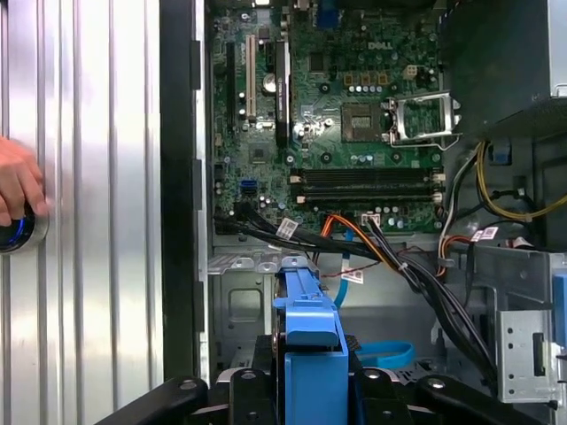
Q1. Not the pixel distance, the real one: how far is pixel x=28, y=150 from pixel x=517, y=110?
Options: 0.477 metres | 1.000 metres | 1.447 metres | 0.690 metres
A1. 0.477 metres

Q2. Give the depth of pixel x=555, y=282 relative to the camera.
Options: 0.055 metres | 0.112 metres | 0.027 metres | 0.227 metres
A2. 0.227 metres

Q3. Pixel x=28, y=150 is how far from the camera?
Options: 0.385 metres | 0.089 metres | 0.236 metres | 0.145 metres
A3. 0.385 metres

Q4. From where this photo was taken, how far away is pixel x=511, y=290?
Options: 0.268 metres | 0.559 metres
A4. 0.268 metres

